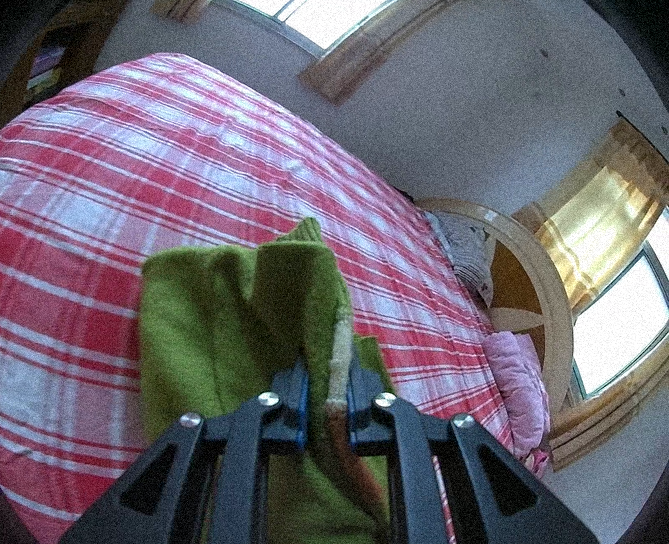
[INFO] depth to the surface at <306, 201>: 43.3cm
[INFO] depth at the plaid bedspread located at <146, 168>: 21.2cm
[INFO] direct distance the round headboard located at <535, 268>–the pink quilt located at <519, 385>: 78.3cm
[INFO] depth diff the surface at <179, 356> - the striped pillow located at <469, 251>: -111.2cm
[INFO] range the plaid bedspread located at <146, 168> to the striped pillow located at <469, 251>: 140.3cm
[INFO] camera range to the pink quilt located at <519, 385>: 68.6cm
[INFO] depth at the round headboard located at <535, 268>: 109.5cm
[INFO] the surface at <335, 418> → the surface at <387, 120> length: 216.1cm
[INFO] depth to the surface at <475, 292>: 117.3cm
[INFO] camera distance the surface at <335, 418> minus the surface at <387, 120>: -161.0cm
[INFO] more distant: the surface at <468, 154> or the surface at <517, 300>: the surface at <468, 154>
